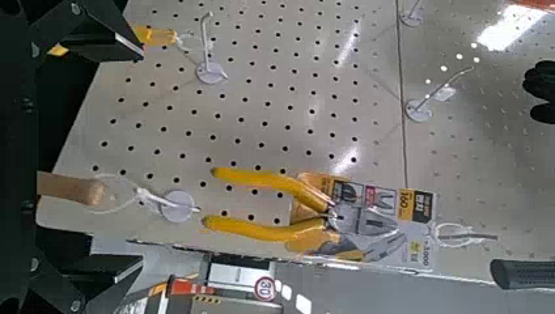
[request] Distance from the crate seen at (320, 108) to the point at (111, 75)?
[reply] No crate in this image.
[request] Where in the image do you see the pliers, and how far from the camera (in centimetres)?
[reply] (327, 209), 23.4 cm
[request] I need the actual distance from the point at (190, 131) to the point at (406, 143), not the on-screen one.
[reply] 27.3 cm.
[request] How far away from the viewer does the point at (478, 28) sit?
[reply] 46.6 cm.
